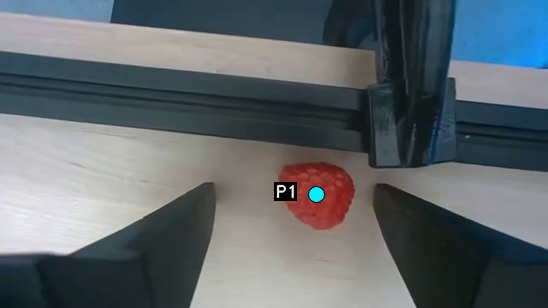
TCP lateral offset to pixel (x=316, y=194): right 0.2 inches
